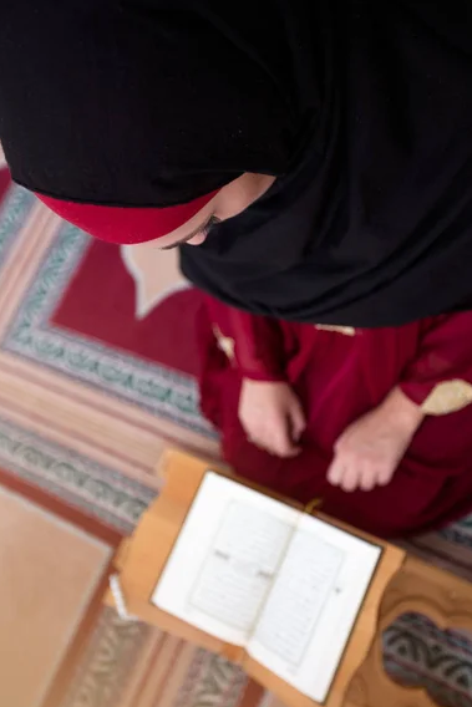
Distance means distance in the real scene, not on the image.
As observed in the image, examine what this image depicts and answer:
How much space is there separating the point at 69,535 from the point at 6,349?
0.39 meters

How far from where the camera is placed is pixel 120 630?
3.51 ft

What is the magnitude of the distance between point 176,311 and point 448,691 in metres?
0.75

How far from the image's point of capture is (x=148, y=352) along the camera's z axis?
122cm

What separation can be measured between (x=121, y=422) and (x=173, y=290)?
0.86 ft

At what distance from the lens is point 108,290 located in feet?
4.18

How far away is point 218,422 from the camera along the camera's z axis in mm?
1081

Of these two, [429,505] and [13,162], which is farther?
[429,505]

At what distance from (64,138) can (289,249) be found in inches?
10.3

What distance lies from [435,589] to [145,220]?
0.66 metres

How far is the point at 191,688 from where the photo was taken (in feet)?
3.33

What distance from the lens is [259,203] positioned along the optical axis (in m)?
0.55

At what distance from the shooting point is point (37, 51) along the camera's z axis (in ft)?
1.24

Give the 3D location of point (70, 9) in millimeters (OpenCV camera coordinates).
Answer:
(-92, -191, 370)

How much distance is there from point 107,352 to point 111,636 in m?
0.49

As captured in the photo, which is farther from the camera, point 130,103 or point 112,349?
point 112,349

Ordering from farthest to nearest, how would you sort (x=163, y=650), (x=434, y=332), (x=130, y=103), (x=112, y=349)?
(x=112, y=349)
(x=163, y=650)
(x=434, y=332)
(x=130, y=103)

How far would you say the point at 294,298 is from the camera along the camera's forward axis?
2.48 ft

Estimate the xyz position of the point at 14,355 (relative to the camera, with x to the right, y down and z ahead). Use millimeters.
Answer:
(-427, 4, 1284)

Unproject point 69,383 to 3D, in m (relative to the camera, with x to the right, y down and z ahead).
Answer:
(-0.31, 0.06, 1.24)

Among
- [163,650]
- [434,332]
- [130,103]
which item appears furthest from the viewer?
[163,650]

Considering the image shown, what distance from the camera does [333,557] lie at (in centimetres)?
78

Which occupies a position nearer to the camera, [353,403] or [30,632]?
[353,403]
